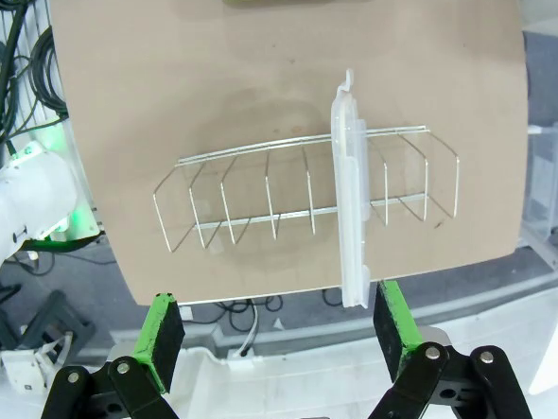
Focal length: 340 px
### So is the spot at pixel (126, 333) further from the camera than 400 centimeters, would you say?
no

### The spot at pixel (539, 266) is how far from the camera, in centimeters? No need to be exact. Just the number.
146

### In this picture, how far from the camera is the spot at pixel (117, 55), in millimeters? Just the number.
352

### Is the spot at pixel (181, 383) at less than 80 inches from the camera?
yes

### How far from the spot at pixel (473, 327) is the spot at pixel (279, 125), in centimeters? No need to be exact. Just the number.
156

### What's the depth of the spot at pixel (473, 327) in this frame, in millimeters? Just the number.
1430

